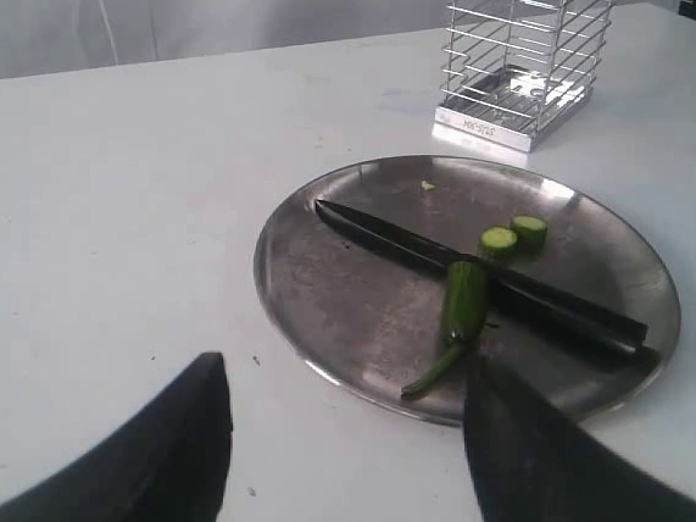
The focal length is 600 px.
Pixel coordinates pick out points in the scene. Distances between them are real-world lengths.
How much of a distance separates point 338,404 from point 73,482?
0.227m

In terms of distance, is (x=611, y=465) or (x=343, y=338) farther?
(x=343, y=338)

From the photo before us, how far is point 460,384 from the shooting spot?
1.012 ft

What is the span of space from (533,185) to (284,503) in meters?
0.315

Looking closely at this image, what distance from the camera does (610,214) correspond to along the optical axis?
42.7 centimetres

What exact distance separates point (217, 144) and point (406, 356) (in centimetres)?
29.0

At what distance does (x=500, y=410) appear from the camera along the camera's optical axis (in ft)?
0.317

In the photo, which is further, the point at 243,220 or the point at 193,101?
the point at 193,101

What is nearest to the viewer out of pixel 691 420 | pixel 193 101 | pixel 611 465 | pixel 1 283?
pixel 611 465

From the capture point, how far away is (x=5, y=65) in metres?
0.661

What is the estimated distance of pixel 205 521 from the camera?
0.103 m

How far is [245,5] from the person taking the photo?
27.75 inches

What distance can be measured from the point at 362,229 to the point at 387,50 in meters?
0.435

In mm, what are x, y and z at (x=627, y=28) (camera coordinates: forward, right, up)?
(905, 420, 350)

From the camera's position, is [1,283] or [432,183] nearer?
[1,283]

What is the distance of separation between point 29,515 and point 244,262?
1.047 feet

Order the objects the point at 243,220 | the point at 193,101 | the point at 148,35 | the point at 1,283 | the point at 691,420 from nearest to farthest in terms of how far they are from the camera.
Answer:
1. the point at 691,420
2. the point at 1,283
3. the point at 243,220
4. the point at 193,101
5. the point at 148,35

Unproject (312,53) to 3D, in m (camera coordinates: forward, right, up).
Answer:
(0.750, -0.045, 0.263)

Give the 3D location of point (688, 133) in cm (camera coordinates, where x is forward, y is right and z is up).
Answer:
(59.4, 33.3, 12.5)

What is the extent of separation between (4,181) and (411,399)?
35.3 cm

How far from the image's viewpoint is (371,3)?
2.473 feet

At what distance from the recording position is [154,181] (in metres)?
0.462

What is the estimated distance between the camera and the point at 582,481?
7.6cm
